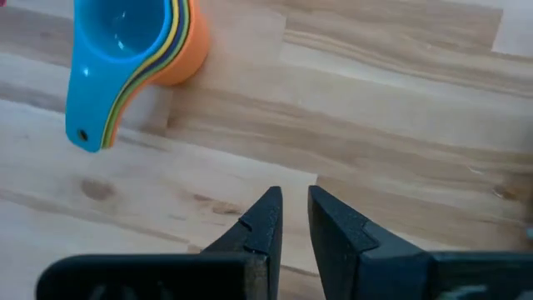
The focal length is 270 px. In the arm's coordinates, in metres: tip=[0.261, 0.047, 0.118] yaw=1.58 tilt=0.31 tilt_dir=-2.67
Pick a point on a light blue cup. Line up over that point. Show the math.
Light blue cup: at (121, 26)
Going straight down, the gripper lands at: (304, 159)
Error right in the picture ≈ -0.142 m
Error up in the picture ≈ 0.105 m
Picture right, in the arm's axes = (cos(yaw), sin(yaw)) = (cos(1.58), sin(1.58)) = (-0.009, 1.000)
Picture up, in the arm's axes = (-sin(yaw), cos(yaw)) = (-1.000, -0.009)
Move = error right * picture right + error up * picture up = -0.142 * (-0.009, 1.000) + 0.105 * (-1.000, -0.009) = (-0.104, -0.143) m
Goal = tip + move = (0.261, 0.047) + (-0.104, -0.143) = (0.157, -0.096) m
Length of the move = sqrt((-0.104)^2 + (-0.143)^2) = 0.177 m
Lined up already (within 0.02 m)? 0.177 >= 0.02, so no
